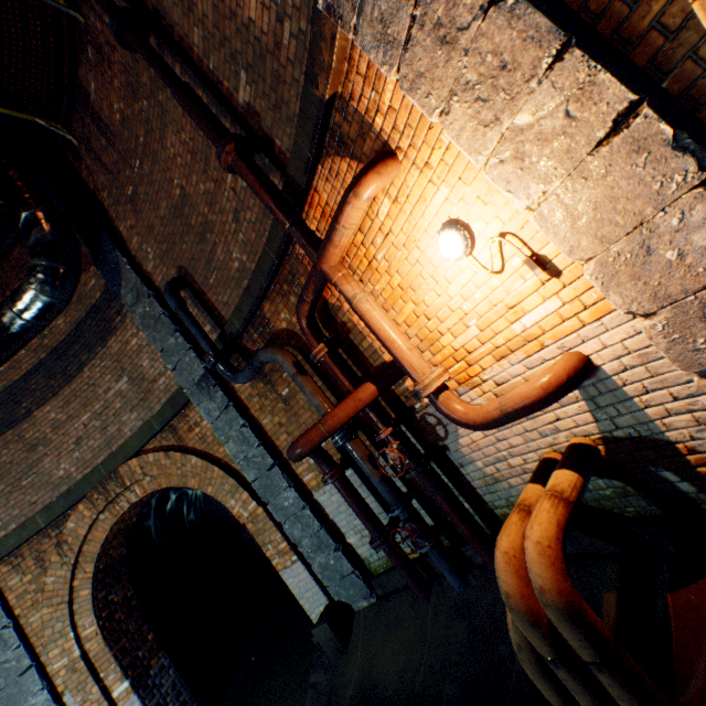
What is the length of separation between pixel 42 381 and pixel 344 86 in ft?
25.6

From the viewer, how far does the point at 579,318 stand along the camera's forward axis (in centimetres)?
227

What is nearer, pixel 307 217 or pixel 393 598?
pixel 307 217

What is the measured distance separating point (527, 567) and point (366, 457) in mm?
2313

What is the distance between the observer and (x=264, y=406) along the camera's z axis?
549 cm

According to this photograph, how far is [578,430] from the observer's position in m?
2.71

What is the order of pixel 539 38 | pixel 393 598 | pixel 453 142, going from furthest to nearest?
pixel 393 598 > pixel 453 142 > pixel 539 38

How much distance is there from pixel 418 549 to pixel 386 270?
317 cm

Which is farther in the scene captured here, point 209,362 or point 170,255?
point 170,255

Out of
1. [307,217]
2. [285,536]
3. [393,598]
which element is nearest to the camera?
[307,217]

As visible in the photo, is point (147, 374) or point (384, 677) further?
point (147, 374)

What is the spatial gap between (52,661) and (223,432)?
4.79 m

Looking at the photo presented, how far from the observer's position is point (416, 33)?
6.15ft

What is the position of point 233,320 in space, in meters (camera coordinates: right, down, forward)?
(-1.76, -0.48, 5.20)

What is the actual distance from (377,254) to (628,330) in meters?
2.02

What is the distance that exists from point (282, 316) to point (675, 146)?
159 inches

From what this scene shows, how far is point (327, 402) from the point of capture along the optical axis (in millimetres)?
4398

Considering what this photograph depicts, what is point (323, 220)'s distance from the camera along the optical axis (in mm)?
3617

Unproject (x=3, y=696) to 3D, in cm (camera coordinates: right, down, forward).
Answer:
(-553, 545, 559)

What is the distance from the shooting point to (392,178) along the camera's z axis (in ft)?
8.82

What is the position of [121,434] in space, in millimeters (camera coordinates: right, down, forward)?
(-4314, 1514, 6590)

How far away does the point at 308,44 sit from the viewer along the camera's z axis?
8.95 feet

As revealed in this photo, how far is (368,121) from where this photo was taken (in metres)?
2.68
